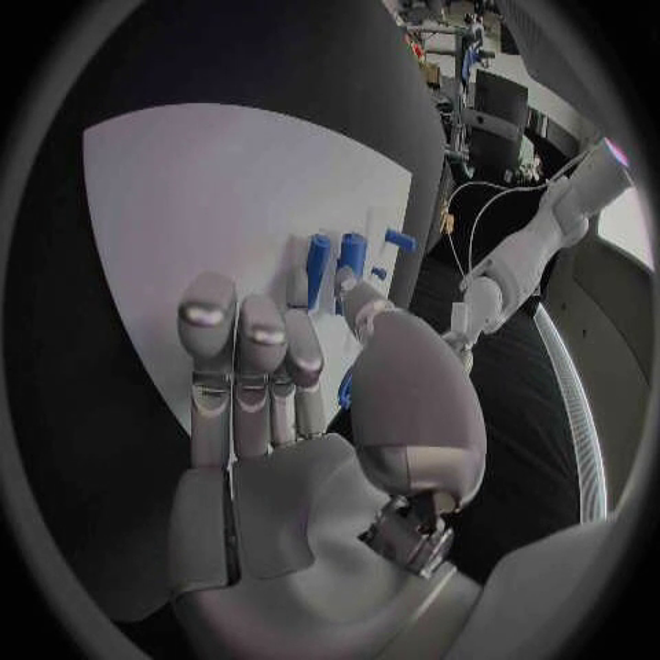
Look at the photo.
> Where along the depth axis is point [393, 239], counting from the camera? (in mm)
231
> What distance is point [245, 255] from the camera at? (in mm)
104
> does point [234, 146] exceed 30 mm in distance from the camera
Yep
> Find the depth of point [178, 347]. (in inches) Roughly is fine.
3
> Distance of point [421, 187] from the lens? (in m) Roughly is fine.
0.34
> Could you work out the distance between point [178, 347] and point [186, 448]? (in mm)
77
